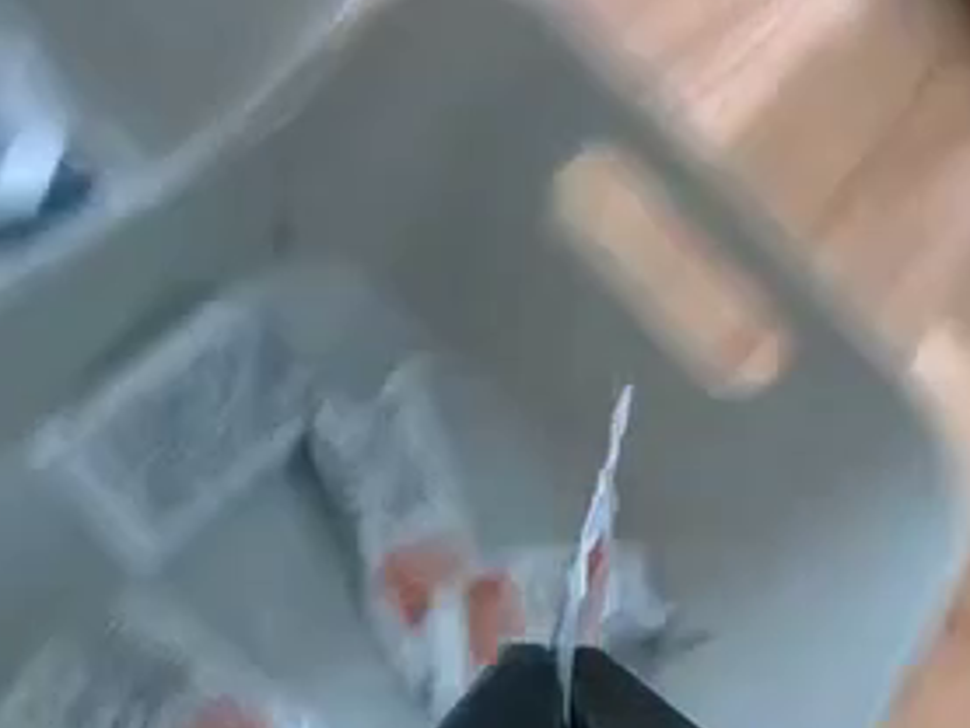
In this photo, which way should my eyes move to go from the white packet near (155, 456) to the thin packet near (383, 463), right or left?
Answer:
right
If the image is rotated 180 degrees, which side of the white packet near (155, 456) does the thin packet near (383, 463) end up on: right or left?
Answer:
left
